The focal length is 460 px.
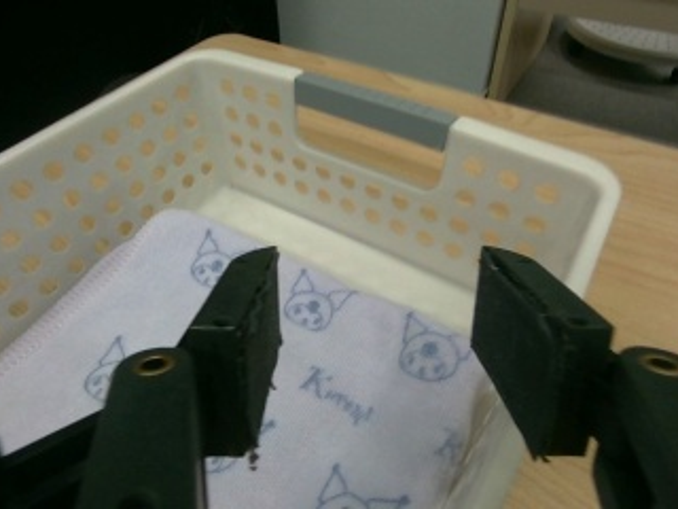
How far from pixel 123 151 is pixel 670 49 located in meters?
1.685

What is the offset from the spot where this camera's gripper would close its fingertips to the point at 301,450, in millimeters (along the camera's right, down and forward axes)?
(-21, 57, 36)

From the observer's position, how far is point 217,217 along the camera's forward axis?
270 mm

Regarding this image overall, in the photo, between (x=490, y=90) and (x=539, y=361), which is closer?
(x=539, y=361)

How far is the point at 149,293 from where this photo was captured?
7.77 inches

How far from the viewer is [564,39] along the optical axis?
1668 millimetres

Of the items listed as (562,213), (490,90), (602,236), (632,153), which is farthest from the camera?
(490,90)

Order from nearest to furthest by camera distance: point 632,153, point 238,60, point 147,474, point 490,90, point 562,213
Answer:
1. point 147,474
2. point 562,213
3. point 238,60
4. point 632,153
5. point 490,90

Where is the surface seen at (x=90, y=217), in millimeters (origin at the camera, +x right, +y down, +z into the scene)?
(-119, -18, 220)

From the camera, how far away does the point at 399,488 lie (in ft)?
0.445

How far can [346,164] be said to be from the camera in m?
0.224

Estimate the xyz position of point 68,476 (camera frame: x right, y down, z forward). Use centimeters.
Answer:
(-3.7, 3.0, 6.2)

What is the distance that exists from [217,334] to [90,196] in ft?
0.589

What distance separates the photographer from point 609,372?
0.068 m

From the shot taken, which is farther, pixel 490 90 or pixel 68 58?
pixel 490 90

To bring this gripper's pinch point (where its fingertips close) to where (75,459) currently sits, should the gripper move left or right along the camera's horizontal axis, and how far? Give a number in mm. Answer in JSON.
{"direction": "left", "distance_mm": 46}

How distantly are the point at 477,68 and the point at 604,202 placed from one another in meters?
1.232

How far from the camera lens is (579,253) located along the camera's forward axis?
0.449 ft

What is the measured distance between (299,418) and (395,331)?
0.046 meters

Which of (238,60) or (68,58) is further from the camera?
(68,58)

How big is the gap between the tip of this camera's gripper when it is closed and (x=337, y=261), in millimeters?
131

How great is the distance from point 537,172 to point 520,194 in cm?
1.2

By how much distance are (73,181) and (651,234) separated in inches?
11.59

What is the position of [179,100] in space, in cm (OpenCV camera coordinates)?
(-8.2, -7.9, 23.6)

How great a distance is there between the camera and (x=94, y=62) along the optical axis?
3.020 feet

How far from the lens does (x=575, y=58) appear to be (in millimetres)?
1572

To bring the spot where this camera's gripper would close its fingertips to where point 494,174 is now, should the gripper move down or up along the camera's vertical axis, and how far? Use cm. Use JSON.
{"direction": "up", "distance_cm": 3.8}
